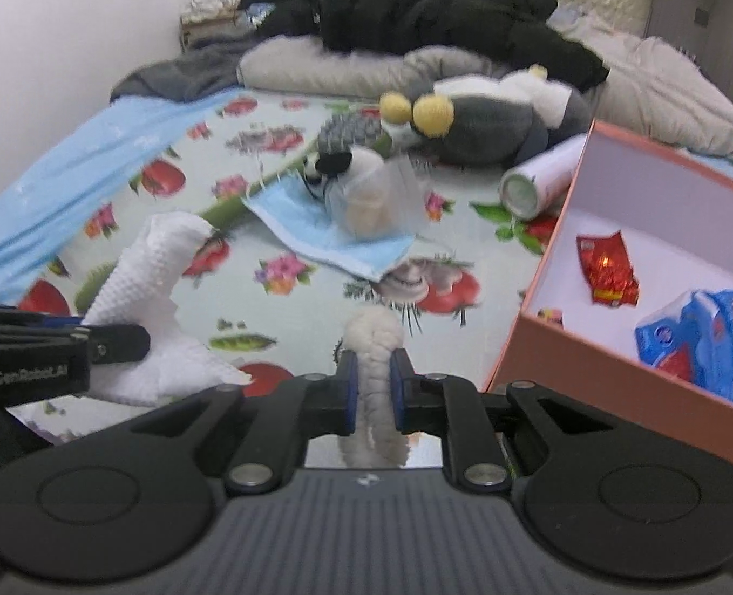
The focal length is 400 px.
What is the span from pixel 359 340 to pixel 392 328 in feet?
0.045

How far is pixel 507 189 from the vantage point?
43.3 centimetres

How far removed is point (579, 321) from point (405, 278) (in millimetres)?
168

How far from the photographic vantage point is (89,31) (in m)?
1.004

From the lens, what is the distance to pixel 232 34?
0.929 m

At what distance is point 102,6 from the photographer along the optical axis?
99.7 cm

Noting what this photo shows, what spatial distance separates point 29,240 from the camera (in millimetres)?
409

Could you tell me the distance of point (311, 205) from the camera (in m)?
0.444

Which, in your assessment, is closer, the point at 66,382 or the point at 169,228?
the point at 66,382

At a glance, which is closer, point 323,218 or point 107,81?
point 323,218

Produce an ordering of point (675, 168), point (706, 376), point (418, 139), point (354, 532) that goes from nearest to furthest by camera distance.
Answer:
point (354, 532), point (706, 376), point (675, 168), point (418, 139)

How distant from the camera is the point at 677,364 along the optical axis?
0.826 feet

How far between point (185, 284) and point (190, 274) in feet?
0.046

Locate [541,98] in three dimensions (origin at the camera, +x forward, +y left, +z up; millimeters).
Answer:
(468, -245, 271)

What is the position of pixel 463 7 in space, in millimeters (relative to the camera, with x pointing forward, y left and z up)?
(570, -178, 522)

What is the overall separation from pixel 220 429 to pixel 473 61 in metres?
0.712

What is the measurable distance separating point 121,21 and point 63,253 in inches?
59.52

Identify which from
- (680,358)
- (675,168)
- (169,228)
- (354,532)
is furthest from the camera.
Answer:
(675,168)

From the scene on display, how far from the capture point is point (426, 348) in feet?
1.050

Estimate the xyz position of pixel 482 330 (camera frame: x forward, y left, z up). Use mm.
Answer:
(329, -98, -29)

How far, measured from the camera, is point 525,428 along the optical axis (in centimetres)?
7.7

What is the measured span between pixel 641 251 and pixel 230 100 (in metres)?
0.749
